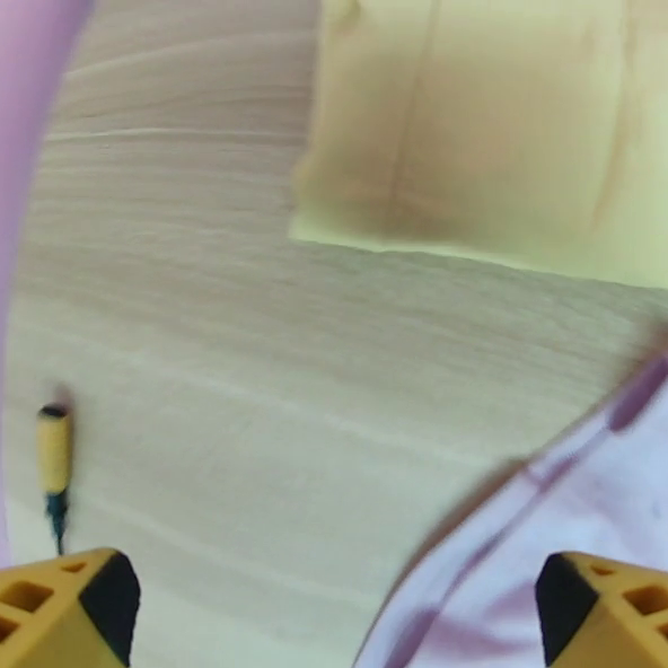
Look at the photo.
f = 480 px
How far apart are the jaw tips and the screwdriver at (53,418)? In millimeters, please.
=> 229
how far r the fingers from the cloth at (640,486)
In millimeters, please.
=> 169
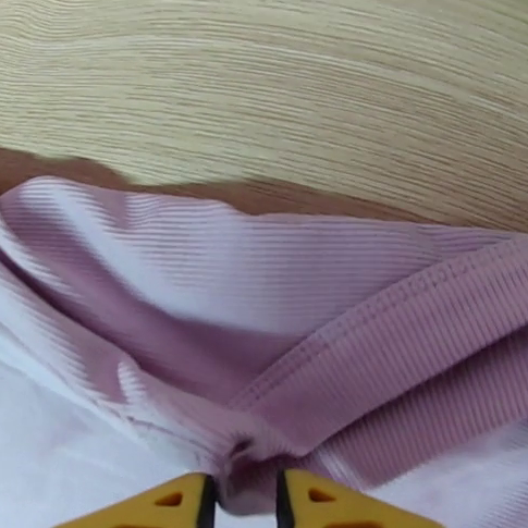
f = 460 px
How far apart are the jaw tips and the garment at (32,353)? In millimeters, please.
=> 100
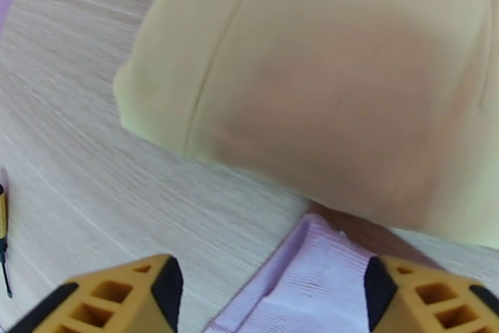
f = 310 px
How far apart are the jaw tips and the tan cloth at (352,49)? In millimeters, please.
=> 76
